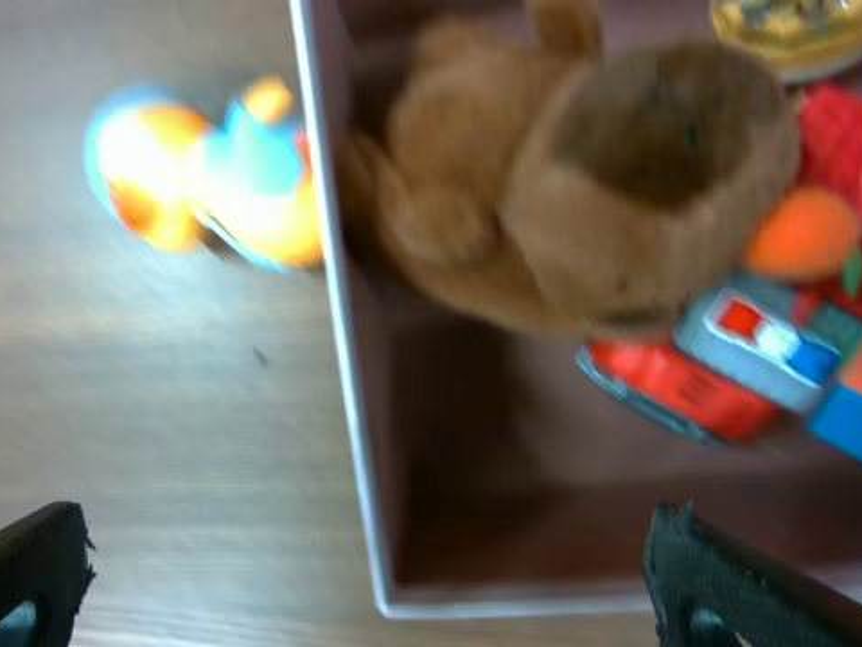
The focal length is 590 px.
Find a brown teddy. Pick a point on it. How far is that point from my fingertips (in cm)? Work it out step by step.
Where the fingertips would meet: pixel (363, 531), depth ≈ 9.5 cm
Brown teddy: pixel (566, 180), depth ≈ 13.1 cm
Forward = object depth - fingertip depth = 13.1 - 9.5 = 3.6 cm
Right of the fingertips ≈ 4.5 cm
Down from the fingertips ≈ -6.6 cm
Distance = √(forward² + right² + down²) = √(3.6² + 4.5² + (-6.6)²) = 8.8 cm
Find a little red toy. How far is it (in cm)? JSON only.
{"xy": [685, 374], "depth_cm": 17.0}
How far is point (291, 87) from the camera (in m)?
0.245
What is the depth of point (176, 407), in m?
0.256
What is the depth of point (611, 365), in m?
0.180
